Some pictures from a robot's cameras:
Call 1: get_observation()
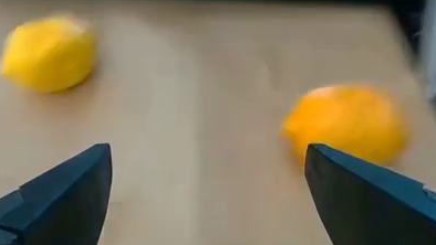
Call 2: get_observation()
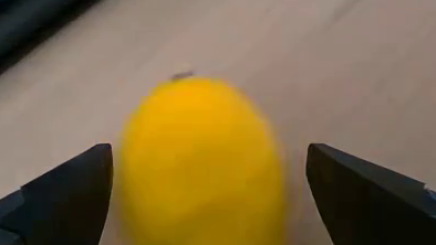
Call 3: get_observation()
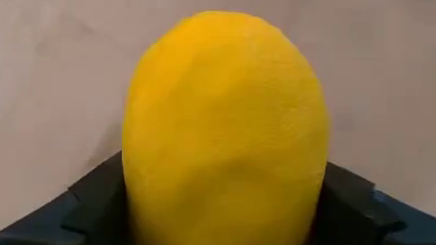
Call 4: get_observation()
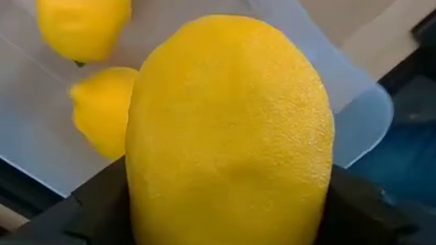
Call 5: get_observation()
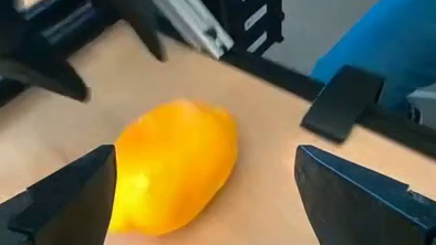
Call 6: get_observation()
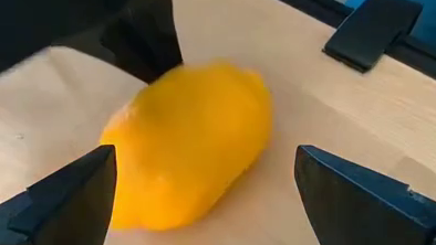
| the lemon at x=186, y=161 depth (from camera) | 4.6 in |
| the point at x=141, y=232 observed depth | 5.8 in |
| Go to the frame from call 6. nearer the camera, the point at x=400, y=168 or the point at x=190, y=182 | the point at x=190, y=182 |
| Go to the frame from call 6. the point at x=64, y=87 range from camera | 7.5 in |
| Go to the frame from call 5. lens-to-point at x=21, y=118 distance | 9.6 in |
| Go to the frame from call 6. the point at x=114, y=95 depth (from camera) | 7.3 in |
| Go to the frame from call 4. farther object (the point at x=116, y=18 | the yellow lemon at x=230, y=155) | the point at x=116, y=18 |
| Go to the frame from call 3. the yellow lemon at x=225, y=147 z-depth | 2.9 in |
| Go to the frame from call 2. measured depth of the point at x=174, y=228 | 4.4 in |
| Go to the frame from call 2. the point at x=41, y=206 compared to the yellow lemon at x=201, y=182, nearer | the point at x=41, y=206 |
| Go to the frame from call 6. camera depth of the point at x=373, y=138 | 6.4 in |
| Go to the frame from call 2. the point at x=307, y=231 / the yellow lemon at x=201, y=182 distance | 1.8 in |
